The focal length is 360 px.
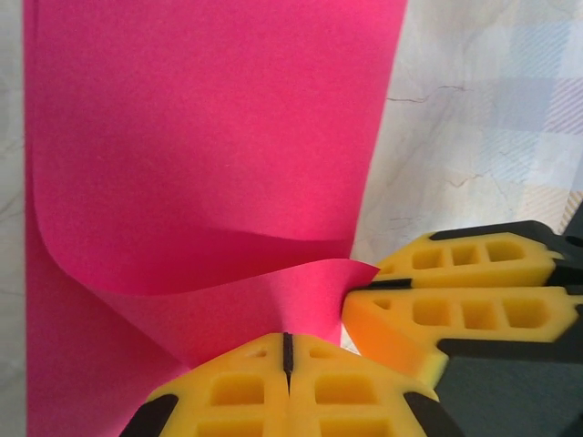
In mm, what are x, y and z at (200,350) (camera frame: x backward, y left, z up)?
(-88, 21, -32)

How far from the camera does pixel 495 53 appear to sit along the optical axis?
0.608 feet

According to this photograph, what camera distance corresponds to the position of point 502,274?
0.108m

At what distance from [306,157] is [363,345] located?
0.063 m

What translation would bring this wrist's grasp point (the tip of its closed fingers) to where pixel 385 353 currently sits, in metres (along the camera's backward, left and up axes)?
(-0.014, -0.029, -0.005)

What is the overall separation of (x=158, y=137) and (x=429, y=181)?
0.134m

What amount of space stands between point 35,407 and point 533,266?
0.425 ft

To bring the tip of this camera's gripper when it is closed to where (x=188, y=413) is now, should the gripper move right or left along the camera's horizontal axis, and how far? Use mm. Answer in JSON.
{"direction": "left", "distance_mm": 17}

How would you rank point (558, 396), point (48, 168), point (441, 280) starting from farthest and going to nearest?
point (441, 280) > point (558, 396) > point (48, 168)

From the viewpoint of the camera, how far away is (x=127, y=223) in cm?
7.2

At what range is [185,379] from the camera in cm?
6.8

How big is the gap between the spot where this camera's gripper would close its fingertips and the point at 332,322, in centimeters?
3.6

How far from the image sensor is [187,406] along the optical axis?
0.060 m

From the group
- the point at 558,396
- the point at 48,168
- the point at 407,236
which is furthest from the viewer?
the point at 407,236

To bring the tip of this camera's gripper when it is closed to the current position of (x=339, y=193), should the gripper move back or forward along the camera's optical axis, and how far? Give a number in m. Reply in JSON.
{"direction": "forward", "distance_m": 0.026}

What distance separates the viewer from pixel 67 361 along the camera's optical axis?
0.070 metres

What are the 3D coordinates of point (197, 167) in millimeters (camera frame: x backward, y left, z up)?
(-79, 20, 12)

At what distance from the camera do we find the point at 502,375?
8.7 centimetres

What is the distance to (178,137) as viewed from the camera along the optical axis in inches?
2.94

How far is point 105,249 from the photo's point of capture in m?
0.070

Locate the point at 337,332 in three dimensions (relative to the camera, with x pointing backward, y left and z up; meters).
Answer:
(-0.130, -0.019, -0.041)

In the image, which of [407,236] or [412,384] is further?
[407,236]

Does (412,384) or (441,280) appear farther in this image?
(441,280)

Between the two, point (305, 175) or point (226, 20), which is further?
point (305, 175)

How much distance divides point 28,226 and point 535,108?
325mm

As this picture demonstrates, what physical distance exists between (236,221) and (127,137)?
0.110 feet

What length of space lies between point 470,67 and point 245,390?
0.172m
